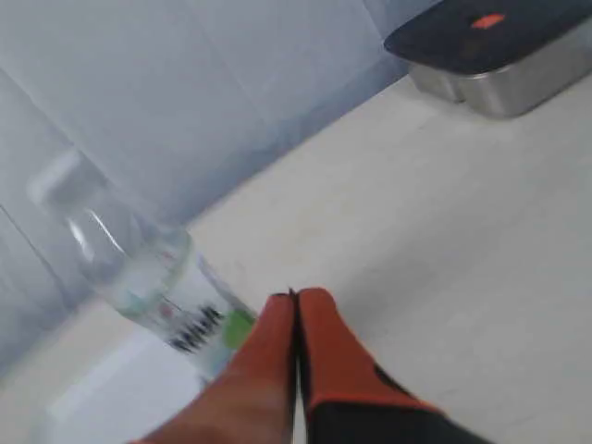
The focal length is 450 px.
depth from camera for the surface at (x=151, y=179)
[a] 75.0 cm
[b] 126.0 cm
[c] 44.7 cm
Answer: [a]
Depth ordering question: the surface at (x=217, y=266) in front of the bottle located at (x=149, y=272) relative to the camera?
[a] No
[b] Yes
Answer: [a]
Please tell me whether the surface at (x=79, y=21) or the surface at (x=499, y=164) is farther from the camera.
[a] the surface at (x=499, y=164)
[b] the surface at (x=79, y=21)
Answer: [b]
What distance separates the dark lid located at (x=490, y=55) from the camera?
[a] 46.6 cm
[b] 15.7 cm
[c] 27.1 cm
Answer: [a]
